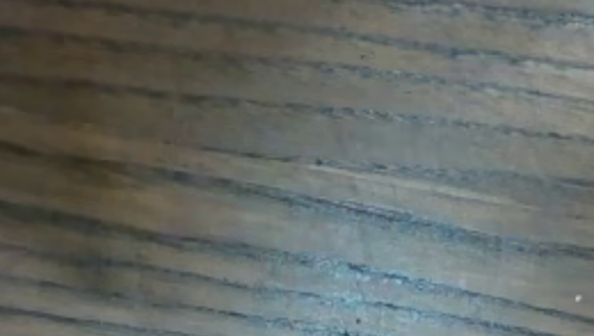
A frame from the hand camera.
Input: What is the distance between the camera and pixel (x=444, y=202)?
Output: 4.1in
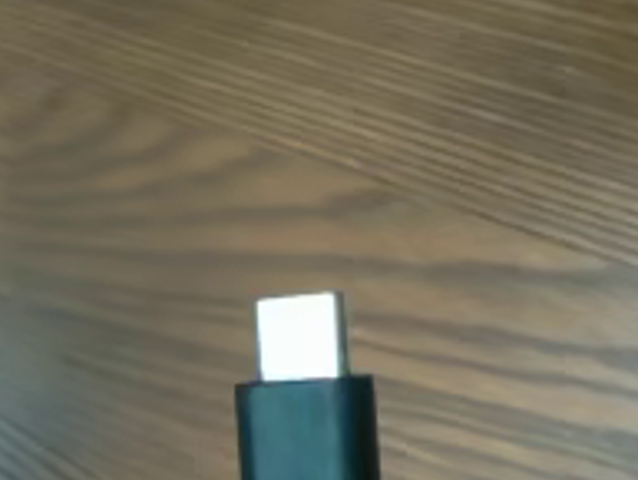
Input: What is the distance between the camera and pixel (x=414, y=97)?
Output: 12.2in
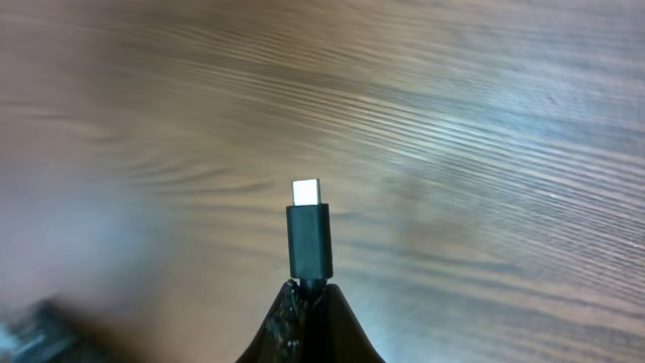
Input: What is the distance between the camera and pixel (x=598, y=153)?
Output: 7.3in
